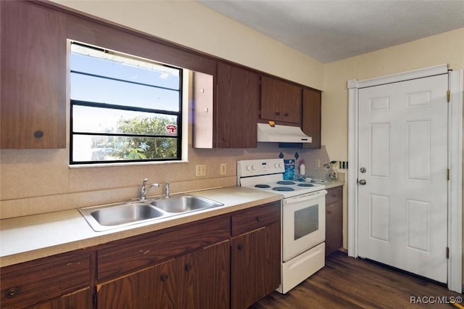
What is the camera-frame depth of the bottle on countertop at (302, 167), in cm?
332.2
